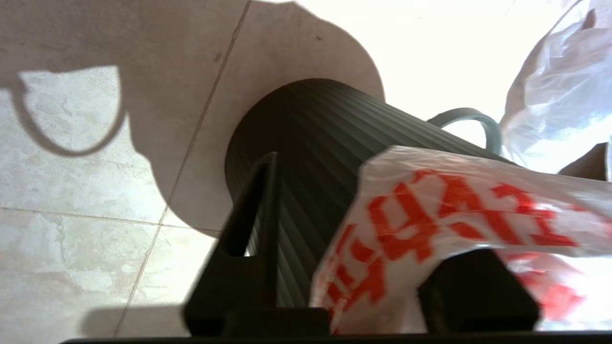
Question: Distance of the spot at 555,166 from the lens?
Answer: approximately 466 mm

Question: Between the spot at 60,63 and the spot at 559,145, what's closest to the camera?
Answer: the spot at 60,63

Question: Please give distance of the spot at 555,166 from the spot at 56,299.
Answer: approximately 682 mm

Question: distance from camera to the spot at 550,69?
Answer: approximately 440 mm

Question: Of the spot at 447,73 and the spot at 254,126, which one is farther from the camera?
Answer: the spot at 447,73

